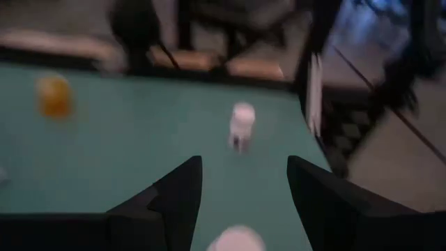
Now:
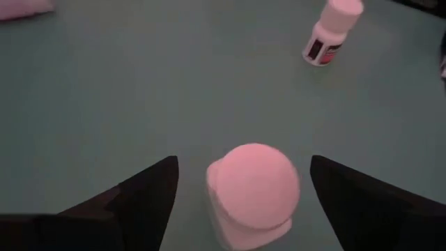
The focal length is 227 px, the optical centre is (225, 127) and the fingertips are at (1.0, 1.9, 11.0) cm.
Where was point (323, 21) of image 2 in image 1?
[235, 124]
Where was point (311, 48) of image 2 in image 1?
[234, 141]
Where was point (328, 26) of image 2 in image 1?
[238, 125]
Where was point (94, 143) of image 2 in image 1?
out of view
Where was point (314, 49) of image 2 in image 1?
[235, 141]
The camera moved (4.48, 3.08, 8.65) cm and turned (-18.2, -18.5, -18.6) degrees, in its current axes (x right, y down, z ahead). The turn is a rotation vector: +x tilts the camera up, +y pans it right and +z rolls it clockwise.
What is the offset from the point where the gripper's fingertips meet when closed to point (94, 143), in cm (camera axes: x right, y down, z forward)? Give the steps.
Same point in image 1: out of view, so can't triangulate
Depth ≈ 19.2 cm
Right of the camera = (x - centre x) * depth / focal length = (94 - 225) * 19.2 / 227 = -11.1 cm
Down from the camera = (y - centre y) * depth / focal length = (143 - 127) * 19.2 / 227 = 1.4 cm
Offset = (right, down, depth) - fingertips = (-11.1, 1.4, 19.2) - (1.0, 1.9, 11.0) = (-12.1, -0.5, 8.2) cm
Between the fingers? no
